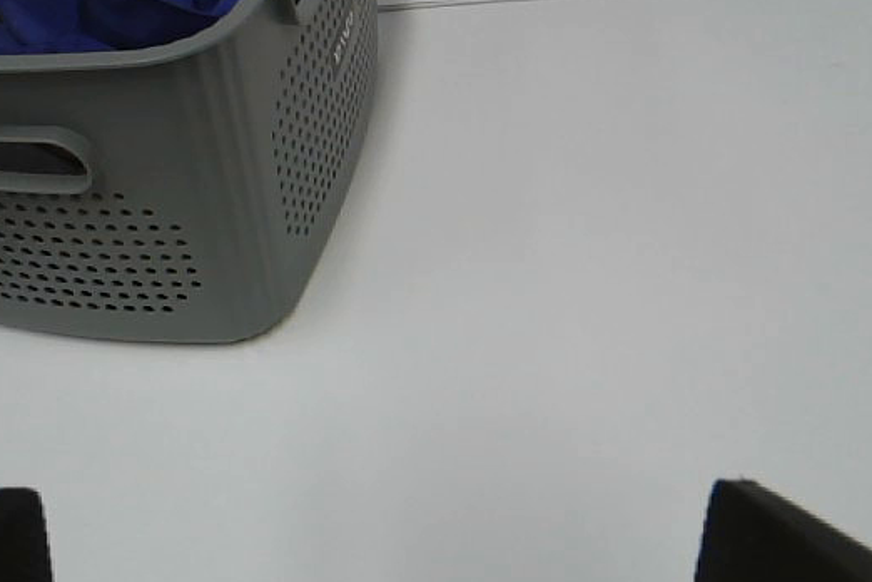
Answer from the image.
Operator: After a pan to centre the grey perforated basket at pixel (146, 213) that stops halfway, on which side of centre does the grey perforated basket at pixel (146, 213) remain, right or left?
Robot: Left
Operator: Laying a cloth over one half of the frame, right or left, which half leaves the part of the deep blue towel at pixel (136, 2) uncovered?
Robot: Right
